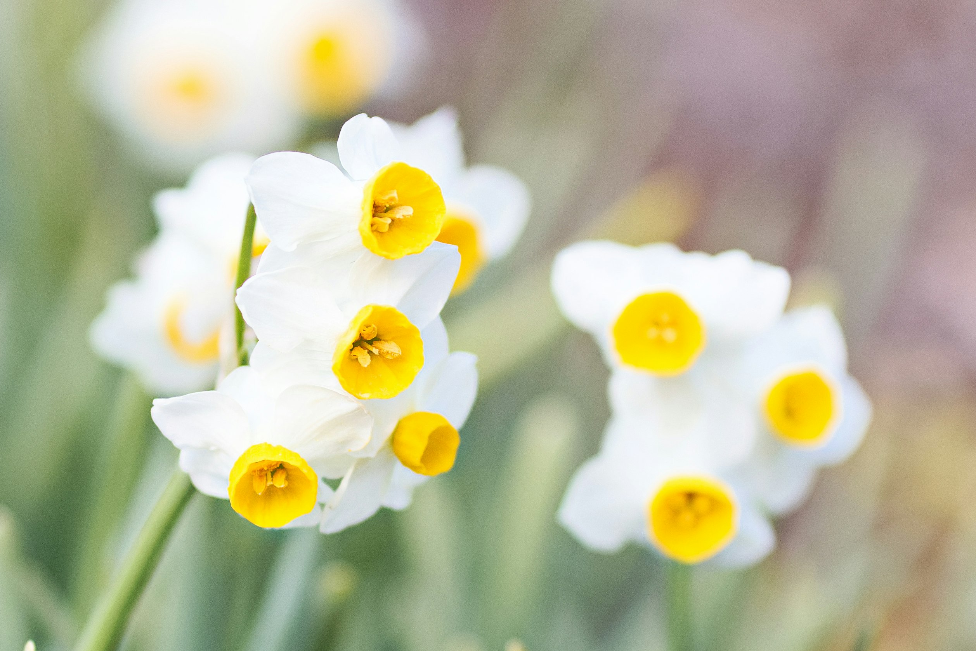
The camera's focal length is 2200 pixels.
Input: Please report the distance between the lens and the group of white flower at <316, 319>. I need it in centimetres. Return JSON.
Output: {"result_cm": 29.7}
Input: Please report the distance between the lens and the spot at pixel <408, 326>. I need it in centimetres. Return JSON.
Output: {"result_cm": 29.6}
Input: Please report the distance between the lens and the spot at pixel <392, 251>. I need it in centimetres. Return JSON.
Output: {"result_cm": 29.4}
